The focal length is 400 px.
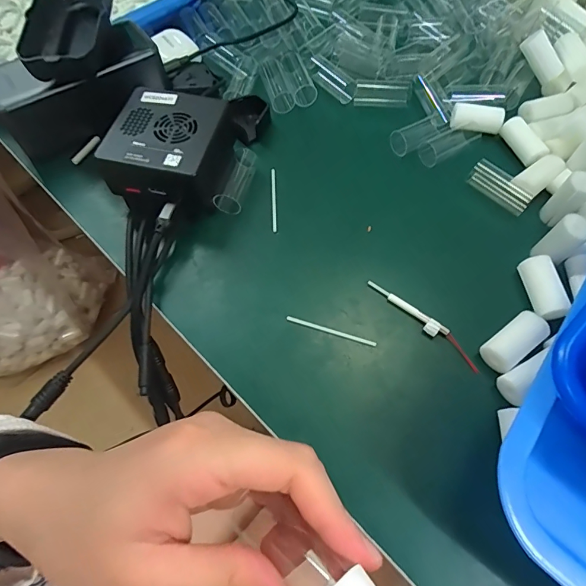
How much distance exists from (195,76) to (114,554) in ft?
1.148

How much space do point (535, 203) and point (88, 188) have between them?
35.0 centimetres

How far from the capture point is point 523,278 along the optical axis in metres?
0.270

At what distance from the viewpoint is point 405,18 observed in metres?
0.396

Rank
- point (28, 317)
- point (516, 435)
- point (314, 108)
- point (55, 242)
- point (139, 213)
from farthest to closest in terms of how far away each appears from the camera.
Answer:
point (55, 242), point (28, 317), point (314, 108), point (139, 213), point (516, 435)

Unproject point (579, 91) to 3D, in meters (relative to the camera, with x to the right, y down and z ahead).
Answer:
(0.259, -0.183, 0.351)

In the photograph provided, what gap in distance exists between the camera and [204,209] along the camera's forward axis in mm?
299

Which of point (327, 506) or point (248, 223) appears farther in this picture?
point (248, 223)

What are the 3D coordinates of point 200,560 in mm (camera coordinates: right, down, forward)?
(-31, 90, 138)

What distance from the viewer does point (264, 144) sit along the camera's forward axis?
34.4 cm

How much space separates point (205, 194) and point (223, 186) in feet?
0.053

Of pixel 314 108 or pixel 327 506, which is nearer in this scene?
pixel 327 506

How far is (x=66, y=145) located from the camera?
32.6 cm

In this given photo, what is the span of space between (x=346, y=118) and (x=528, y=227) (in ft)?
0.589

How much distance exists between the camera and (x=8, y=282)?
942 millimetres

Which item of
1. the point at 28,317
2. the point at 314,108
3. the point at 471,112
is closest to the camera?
the point at 471,112

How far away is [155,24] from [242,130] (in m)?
0.172

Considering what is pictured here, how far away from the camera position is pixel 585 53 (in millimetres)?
339

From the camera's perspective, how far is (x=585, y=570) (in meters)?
0.169

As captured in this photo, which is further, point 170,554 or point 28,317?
point 28,317

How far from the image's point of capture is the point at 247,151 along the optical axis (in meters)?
0.315

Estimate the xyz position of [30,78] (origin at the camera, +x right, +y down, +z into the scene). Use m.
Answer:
(-0.182, -0.149, 0.280)

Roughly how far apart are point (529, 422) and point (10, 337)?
101.0 centimetres
